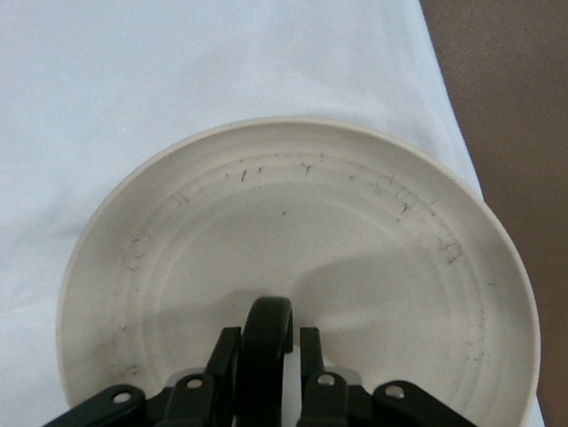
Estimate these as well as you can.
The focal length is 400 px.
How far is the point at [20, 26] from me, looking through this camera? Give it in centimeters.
19.6 centimetres.

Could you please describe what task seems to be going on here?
The gripper seems to be positioned over a plate, perhaps to pick it up or to place something on it.

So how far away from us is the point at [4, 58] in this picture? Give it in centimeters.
20.0 centimetres.

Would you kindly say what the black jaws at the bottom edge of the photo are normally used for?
They are normally used for gripping and holding objects.

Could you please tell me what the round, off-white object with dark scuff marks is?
A plate or shallow dish

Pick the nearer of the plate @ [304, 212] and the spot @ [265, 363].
The spot @ [265, 363].

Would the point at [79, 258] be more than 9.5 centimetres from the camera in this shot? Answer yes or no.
Yes.

